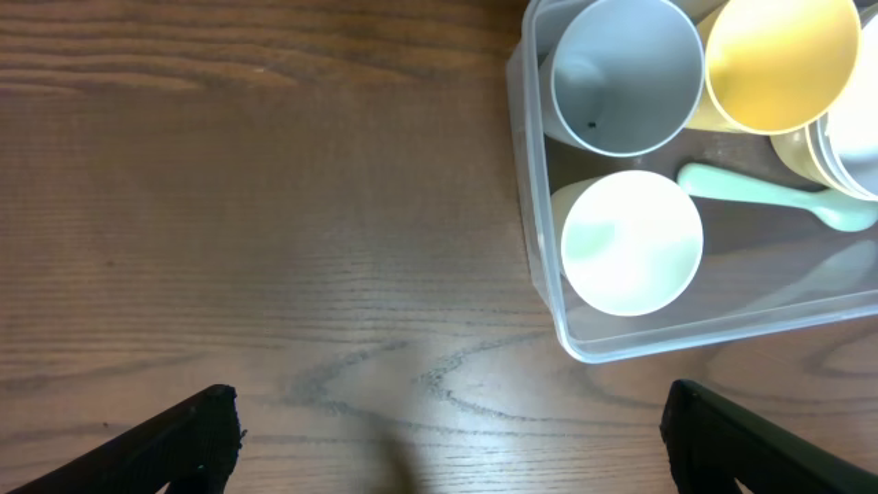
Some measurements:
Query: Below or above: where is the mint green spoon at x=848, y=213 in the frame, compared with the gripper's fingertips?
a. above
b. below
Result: a
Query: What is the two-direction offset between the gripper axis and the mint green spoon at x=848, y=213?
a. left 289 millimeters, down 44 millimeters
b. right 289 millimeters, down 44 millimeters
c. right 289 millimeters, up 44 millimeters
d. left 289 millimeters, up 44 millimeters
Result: b
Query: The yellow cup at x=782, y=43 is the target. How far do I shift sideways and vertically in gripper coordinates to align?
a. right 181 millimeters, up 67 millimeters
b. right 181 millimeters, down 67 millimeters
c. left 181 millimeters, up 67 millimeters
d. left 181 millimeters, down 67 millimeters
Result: a
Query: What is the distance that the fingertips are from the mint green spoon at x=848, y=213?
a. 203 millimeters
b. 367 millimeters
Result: b
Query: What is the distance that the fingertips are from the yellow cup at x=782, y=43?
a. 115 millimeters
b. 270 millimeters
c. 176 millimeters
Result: b
